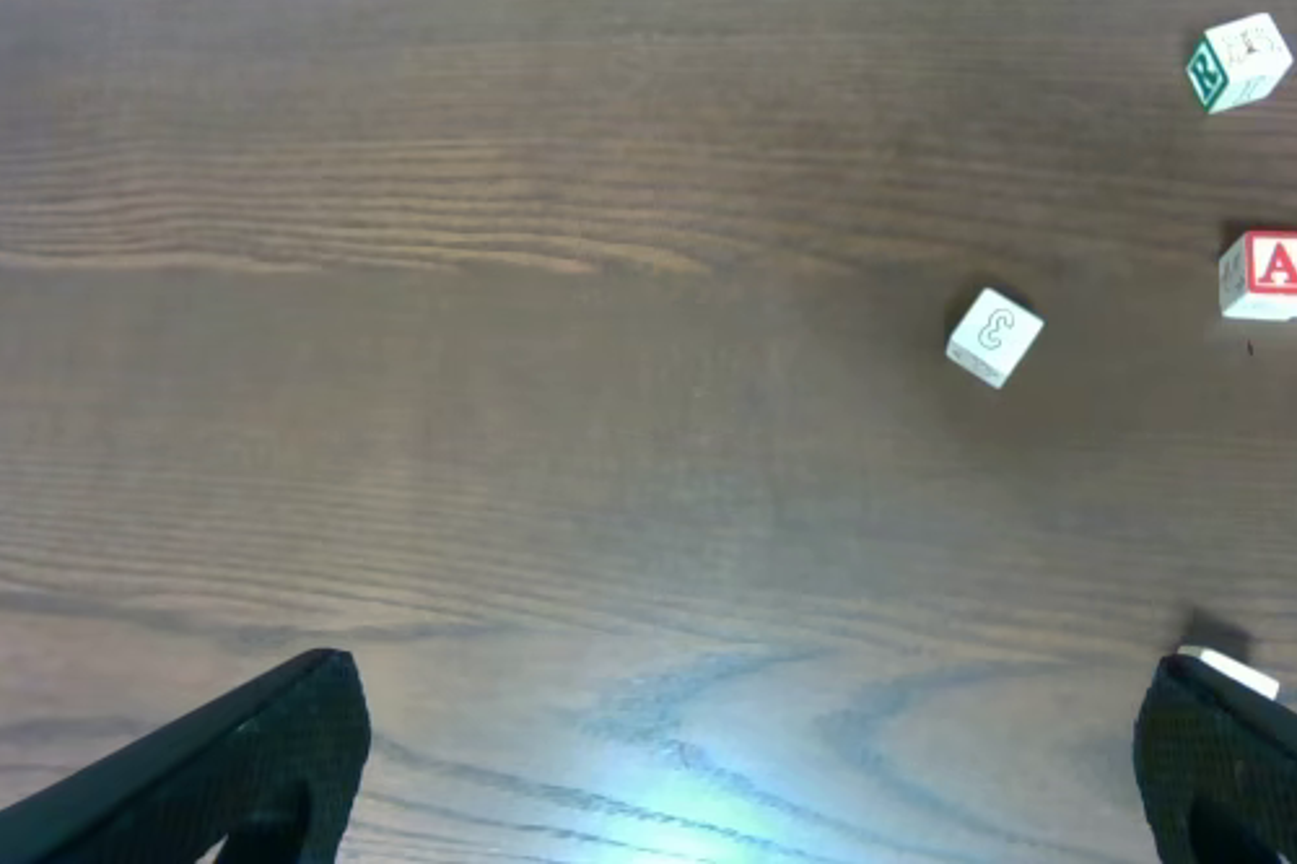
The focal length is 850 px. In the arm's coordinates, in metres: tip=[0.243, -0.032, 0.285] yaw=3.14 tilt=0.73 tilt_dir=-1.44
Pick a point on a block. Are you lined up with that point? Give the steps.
Block: pixel (1280, 268)
Where the gripper would land, going straight down: (814, 646)
Error right in the picture: about 0.205 m
Error up in the picture: about 0.158 m
Picture right, in the arm's axes = (cos(yaw), sin(yaw)) = (cos(3.14), sin(3.14)) = (-1.000, 0.002)
Picture up, in the arm's axes = (-sin(yaw), cos(yaw)) = (-0.002, -1.000)
Move = error right * picture right + error up * picture up = 0.205 * (-1.000, 0.002) + 0.158 * (-0.002, -1.000) = (-0.205, -0.158) m
Target = tip + move = (0.243, -0.032) + (-0.205, -0.158) = (0.038, -0.190) m
Length of the move = sqrt((-0.205)^2 + (-0.158)^2) = 0.259 m
Lined up (within 0.02 m)? 0.259 >= 0.02, so no
